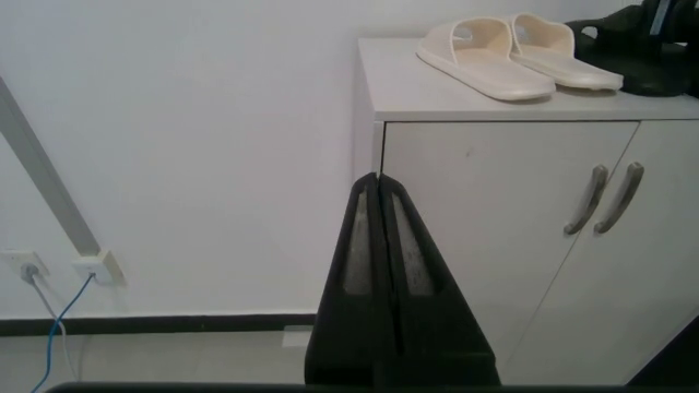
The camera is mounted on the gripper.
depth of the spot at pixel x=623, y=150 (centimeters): 31
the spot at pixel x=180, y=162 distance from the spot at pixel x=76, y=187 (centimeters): 18
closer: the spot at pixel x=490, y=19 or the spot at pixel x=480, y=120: spot at pixel x=480, y=120
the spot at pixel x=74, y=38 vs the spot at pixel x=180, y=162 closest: spot at pixel x=74, y=38
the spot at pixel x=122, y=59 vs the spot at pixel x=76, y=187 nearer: spot at pixel x=122, y=59
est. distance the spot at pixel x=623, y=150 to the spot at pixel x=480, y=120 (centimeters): 14
